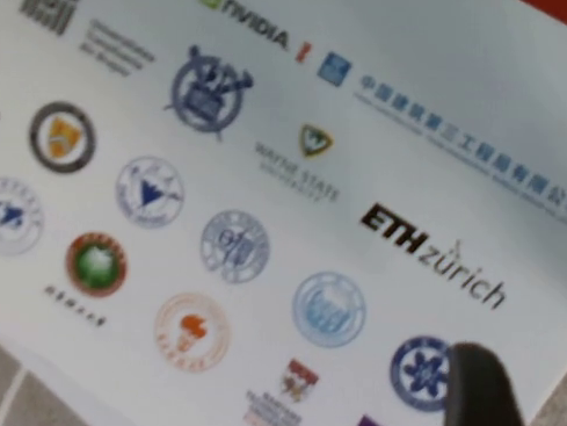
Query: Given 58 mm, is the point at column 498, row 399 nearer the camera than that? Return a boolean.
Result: False
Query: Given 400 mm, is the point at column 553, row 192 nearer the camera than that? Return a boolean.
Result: True
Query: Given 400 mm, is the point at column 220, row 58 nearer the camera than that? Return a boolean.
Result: True
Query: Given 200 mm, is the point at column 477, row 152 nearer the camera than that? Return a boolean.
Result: True
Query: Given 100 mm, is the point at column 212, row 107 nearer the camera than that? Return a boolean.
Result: False
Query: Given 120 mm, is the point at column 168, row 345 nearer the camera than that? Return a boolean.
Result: False
